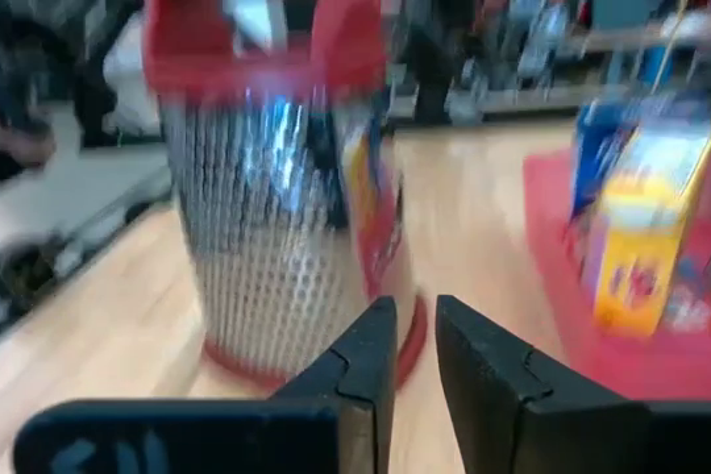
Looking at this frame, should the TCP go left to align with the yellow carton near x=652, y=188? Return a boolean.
False
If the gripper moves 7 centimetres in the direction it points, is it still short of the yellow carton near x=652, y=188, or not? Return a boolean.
True
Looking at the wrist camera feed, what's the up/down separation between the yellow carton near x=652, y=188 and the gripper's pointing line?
0.8 centimetres up
